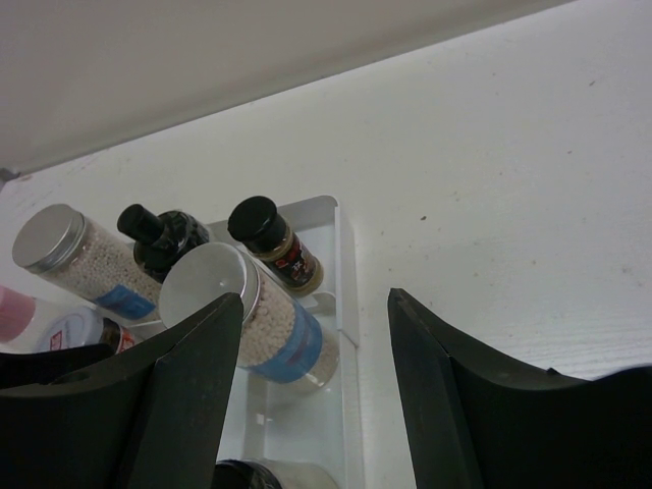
What's the depth of the small black-capped bottle located at 273,239 in this frame? Use a full sentence.
Measured from the camera, the small black-capped bottle located at 273,239 is 305 mm away.

Give me the range from the camera to the spot at pixel 118,290. Use a full sentence.
From the lens, the spot at pixel 118,290 is about 344 mm away.

how far is the spot at pixel 526,453 from the spot at pixel 532,228 in real life
Use a full sentence.
Taking depth into account, the spot at pixel 532,228 and the spot at pixel 526,453 are 318 mm apart.

